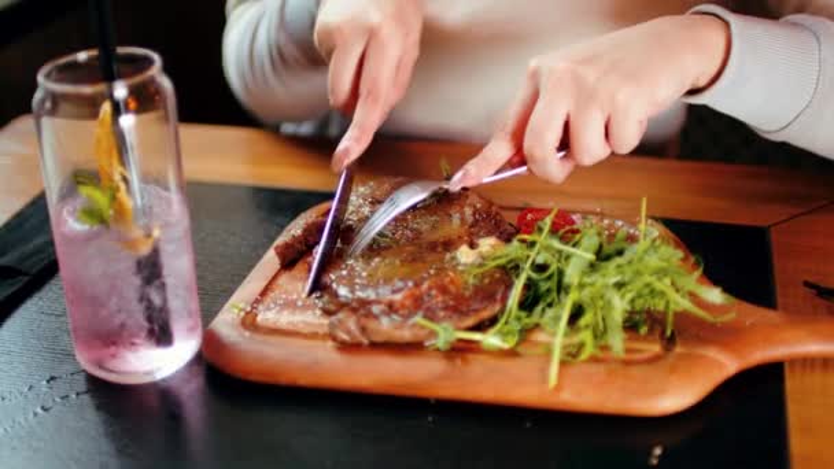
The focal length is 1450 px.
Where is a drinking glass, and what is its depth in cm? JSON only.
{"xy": [118, 213], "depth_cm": 56.8}
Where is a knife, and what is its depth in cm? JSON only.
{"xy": [331, 229], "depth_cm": 64.9}
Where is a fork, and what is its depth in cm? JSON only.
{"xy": [410, 200], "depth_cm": 65.4}
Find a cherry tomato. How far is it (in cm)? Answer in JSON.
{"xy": [541, 214], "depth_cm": 67.0}
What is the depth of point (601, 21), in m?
0.789
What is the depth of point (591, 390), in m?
0.576
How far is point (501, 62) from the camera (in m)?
0.802
